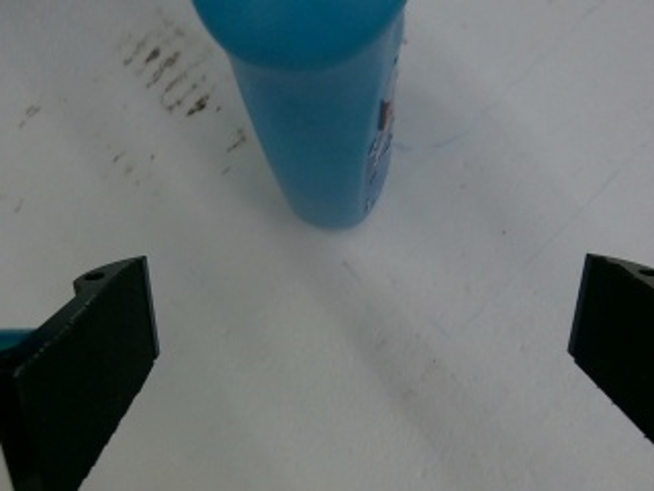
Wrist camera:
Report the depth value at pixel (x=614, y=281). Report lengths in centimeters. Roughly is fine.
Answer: 9 cm
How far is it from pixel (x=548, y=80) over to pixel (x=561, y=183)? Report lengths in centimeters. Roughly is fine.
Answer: 6 cm
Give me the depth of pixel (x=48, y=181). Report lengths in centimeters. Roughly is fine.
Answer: 25 cm
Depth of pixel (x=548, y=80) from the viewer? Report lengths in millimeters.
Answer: 249 mm
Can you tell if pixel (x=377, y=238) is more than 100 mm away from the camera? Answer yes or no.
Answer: yes
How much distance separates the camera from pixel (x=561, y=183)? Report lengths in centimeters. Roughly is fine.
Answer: 24 cm
